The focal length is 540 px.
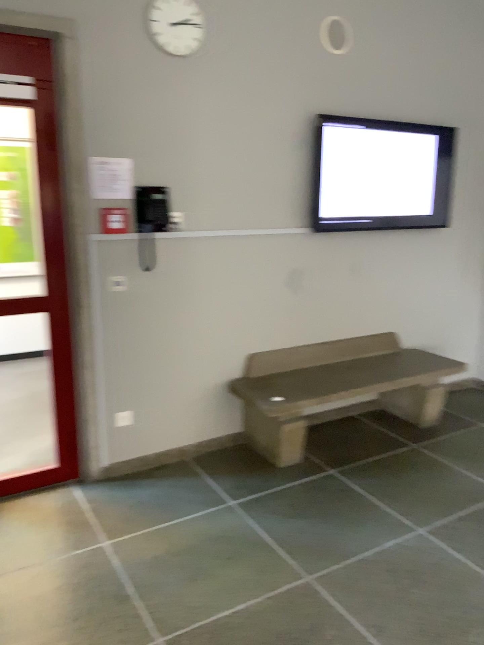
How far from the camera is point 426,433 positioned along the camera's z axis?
374cm

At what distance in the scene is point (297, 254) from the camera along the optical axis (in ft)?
12.0

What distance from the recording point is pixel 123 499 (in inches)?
116

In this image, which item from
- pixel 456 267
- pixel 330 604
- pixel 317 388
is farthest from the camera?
pixel 456 267

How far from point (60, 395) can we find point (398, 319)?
2.59m

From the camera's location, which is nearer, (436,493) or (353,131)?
(436,493)

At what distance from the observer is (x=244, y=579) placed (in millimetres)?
2316

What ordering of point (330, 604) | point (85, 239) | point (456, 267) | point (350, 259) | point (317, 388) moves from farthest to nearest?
point (456, 267) > point (350, 259) > point (317, 388) > point (85, 239) > point (330, 604)

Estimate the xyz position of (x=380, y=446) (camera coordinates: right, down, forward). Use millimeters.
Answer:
(918, 858, 3543)

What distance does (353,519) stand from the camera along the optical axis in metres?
2.76

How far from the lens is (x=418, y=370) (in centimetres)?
379

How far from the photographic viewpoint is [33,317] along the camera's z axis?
2912mm

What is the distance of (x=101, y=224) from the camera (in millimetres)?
2941

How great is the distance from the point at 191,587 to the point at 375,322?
8.17ft

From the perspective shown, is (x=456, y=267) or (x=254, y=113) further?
(x=456, y=267)

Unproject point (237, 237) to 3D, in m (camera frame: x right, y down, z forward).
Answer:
(-0.03, -0.49, 3.38)

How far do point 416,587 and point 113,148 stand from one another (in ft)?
8.41

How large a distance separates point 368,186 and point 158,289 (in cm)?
165

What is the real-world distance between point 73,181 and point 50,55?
0.60m

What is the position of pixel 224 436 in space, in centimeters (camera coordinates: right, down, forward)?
(-11, 80, 357)

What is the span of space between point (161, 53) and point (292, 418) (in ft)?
7.17

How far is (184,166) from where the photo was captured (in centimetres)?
313

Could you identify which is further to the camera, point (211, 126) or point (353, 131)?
point (353, 131)
